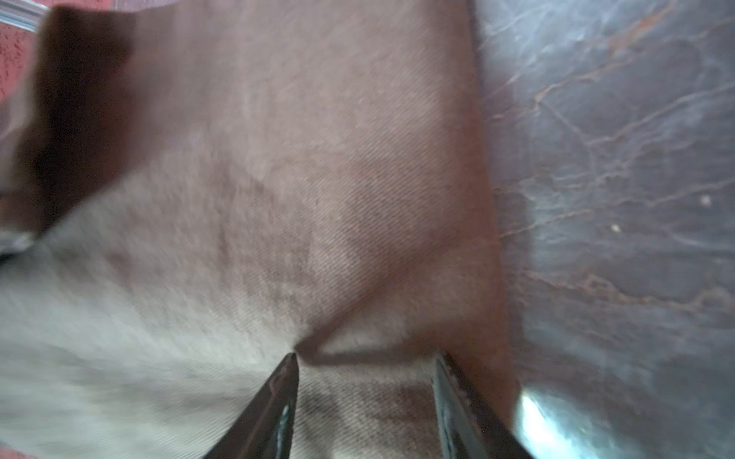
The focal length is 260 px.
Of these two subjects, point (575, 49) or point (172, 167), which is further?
point (172, 167)

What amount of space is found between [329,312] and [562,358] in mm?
83

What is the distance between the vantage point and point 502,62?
92 millimetres

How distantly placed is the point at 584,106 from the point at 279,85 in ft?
0.34

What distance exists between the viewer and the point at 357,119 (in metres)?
0.09

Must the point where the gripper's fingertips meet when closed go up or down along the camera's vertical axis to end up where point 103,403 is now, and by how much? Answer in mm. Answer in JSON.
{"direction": "down", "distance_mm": 19}

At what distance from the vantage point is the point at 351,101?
90 mm

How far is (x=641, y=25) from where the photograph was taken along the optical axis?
7.2 centimetres

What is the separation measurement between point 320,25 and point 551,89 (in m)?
0.08

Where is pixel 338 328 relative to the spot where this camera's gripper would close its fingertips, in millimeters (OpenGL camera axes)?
(-8, 12, -6)

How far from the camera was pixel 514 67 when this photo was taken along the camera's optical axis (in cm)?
9.0

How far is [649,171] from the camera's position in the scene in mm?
73

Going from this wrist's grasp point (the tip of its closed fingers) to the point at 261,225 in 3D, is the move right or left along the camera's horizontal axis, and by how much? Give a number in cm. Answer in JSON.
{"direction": "left", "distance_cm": 3.7}

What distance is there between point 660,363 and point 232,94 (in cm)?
16.6

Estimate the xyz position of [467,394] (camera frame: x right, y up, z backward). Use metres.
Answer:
(0.028, -0.044, -0.070)

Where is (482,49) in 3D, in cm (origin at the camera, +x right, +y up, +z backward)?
(4.4, 6.0, -9.5)

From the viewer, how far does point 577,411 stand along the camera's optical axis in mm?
86

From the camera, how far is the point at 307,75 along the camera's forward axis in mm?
95

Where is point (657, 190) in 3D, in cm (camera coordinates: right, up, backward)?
(8.2, 0.8, -7.2)

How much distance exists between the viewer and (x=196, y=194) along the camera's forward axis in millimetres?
100

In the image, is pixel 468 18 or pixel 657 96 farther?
pixel 468 18

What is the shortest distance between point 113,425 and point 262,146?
12.4 cm

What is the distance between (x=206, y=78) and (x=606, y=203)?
0.507 ft

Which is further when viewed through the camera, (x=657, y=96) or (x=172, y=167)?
(x=172, y=167)

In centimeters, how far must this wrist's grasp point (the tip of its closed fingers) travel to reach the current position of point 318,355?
1.9
